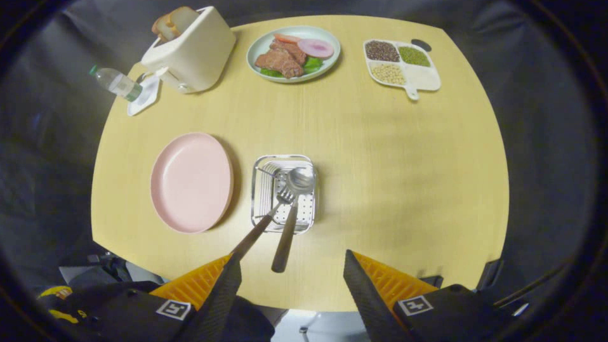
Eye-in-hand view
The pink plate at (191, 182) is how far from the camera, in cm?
approx. 37.2 centimeters
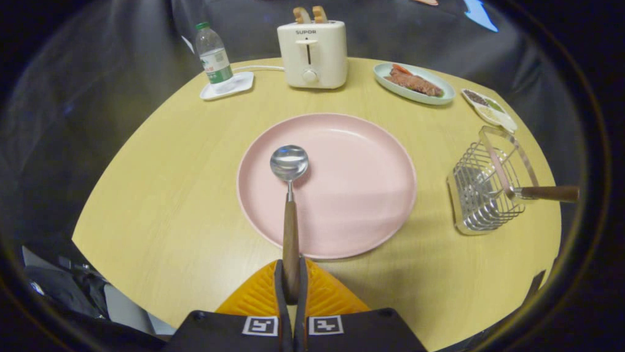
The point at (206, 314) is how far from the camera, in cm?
approx. 5.8 centimeters
